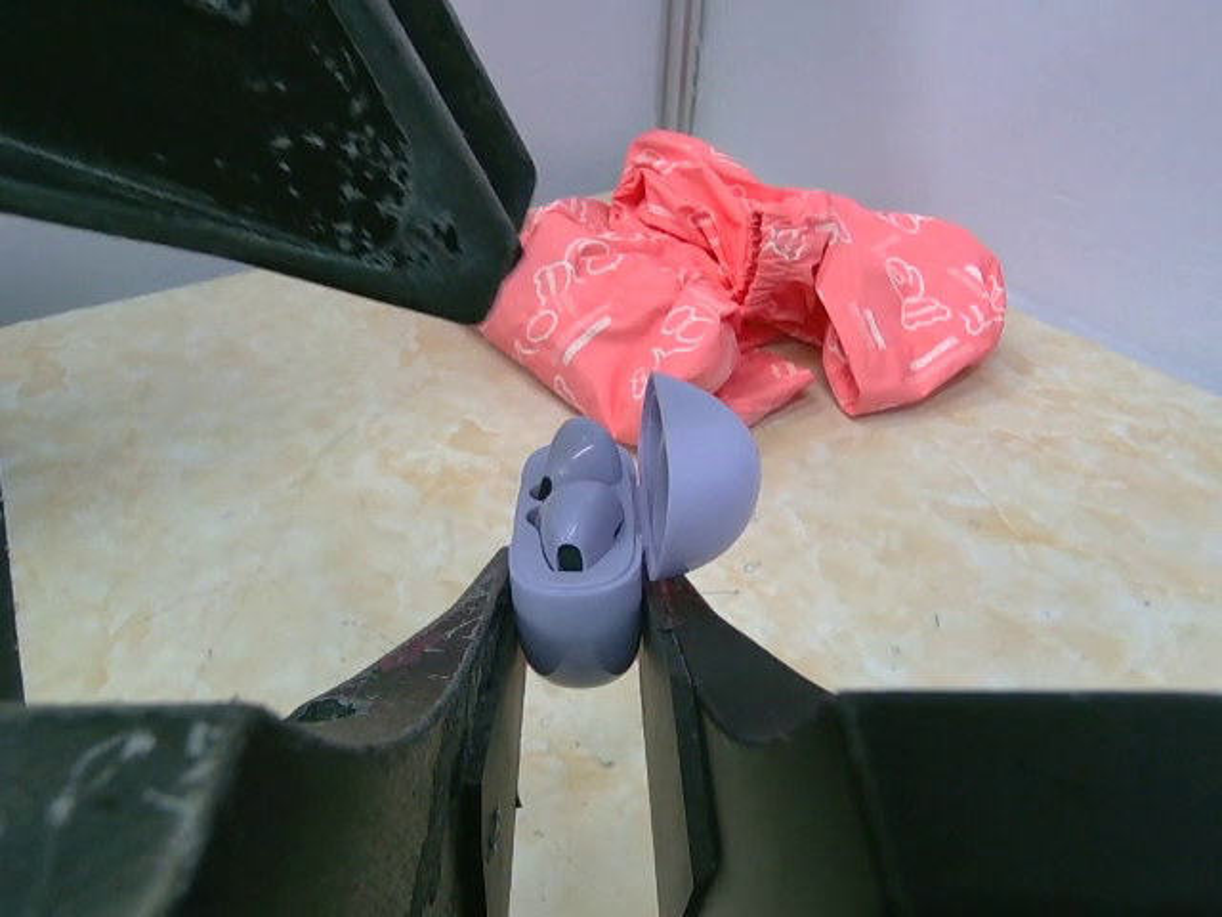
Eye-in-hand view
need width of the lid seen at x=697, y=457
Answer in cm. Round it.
2cm
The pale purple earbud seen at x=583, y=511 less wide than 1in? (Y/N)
Y
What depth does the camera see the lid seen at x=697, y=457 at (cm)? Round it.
11cm
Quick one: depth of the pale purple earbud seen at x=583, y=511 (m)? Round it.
0.11m
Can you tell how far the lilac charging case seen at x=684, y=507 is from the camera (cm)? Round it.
11cm
